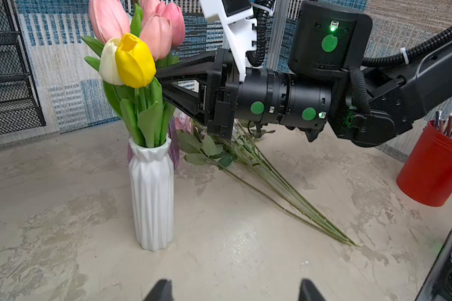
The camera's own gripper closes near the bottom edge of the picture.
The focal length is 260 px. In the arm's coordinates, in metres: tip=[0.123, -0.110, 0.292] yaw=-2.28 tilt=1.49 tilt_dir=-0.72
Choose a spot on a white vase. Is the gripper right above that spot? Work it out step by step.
White vase: pixel (151, 166)
Going straight down, the gripper lands: below the image
Gap right in the image ≈ -0.097 m
Gap up in the image ≈ 0.220 m
Image right, in the arm's axes = (cos(yaw), sin(yaw)) = (cos(-2.28), sin(-2.28)) = (-0.651, -0.759)
Image up, in the arm's axes = (-sin(yaw), cos(yaw)) = (0.759, -0.651)
Move = gap right × image right + gap up × image up = -0.097 × (-0.651, -0.759) + 0.220 × (0.759, -0.651) = (0.230, -0.070) m
New position = tip + move = (0.123, -0.110) + (0.230, -0.070) = (0.353, -0.180) m
Length of the move = √(0.230² + (-0.070)²) = 0.240 m
Lined up (within 0.02 m)? 0.240 ≥ 0.02, so no
